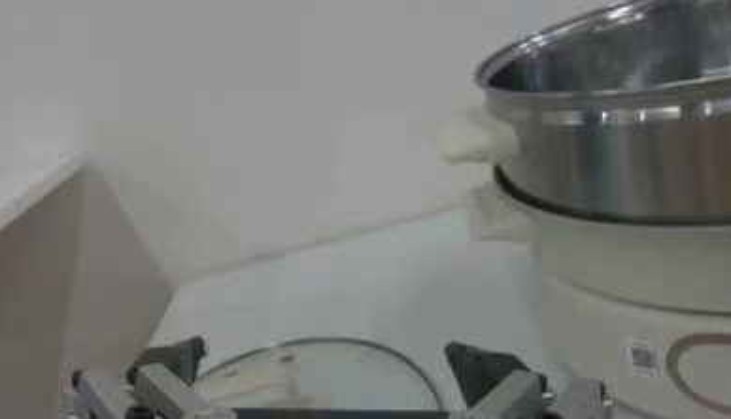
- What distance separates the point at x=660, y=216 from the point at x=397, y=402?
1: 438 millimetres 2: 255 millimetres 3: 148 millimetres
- 2
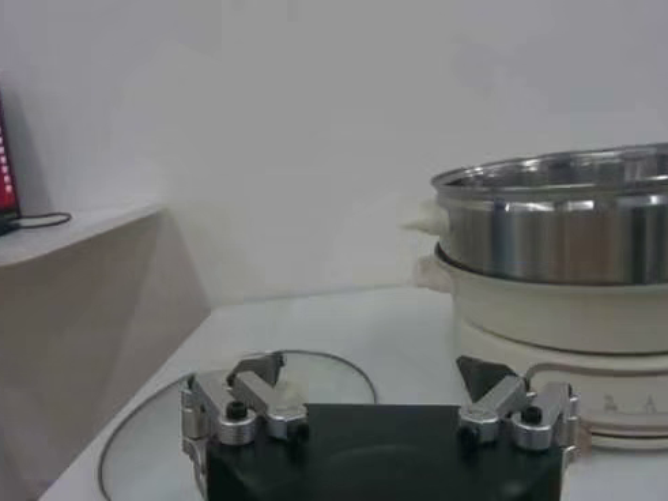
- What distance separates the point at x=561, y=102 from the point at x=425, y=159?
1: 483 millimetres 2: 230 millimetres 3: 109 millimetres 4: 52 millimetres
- 2
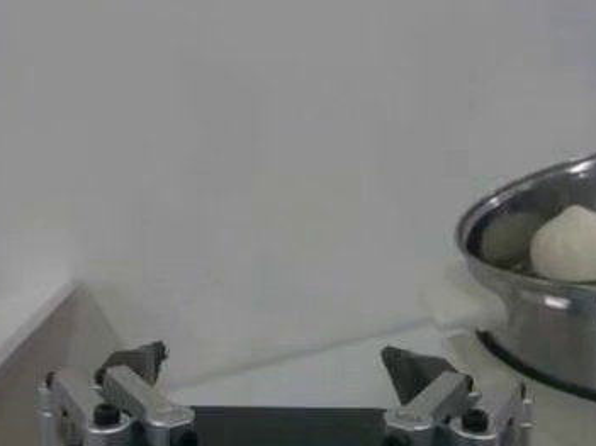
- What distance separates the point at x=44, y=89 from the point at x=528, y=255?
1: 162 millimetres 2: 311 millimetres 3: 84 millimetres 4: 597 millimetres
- 4
